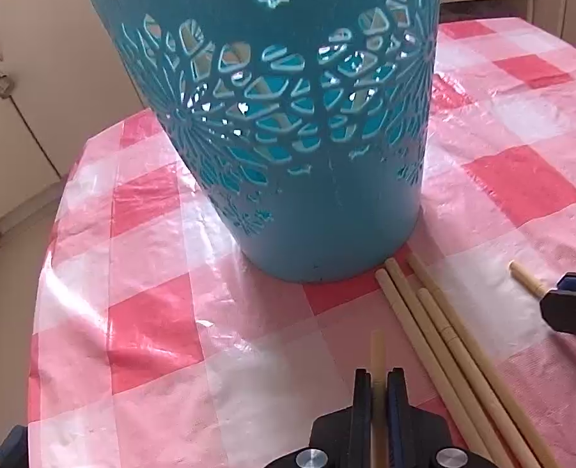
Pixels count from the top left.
**Estimate the distance between the camera and the spot at pixel (236, 364).**
16.7 centimetres

**Estimate the distance between the camera and the spot at pixel (153, 401).**
16.4 centimetres

**Estimate the distance between the camera and the spot at pixel (386, 180).**
14.4 centimetres

**Estimate the distance between the camera and the spot at pixel (206, 85).**
10.5 centimetres

**Estimate the distance between the camera and the spot at pixel (218, 40).**
9.2 centimetres

